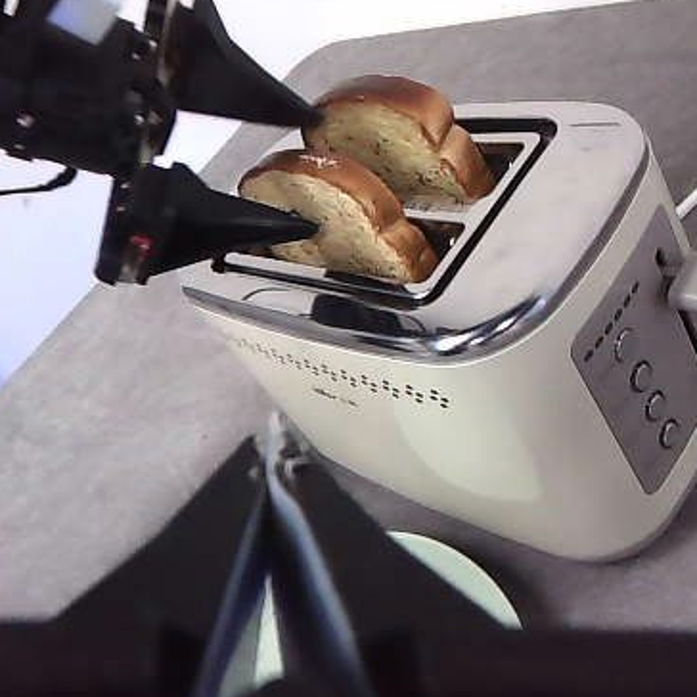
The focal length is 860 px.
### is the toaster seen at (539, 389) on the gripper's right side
yes

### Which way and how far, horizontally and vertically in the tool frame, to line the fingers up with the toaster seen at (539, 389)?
4.2 inches to the right and 3.6 inches down

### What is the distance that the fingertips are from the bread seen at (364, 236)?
approx. 11.6 inches

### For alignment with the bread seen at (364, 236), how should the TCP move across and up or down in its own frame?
1.7 inches to the right and 2.1 inches down

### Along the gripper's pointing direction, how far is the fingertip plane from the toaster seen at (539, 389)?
approx. 8.1 inches

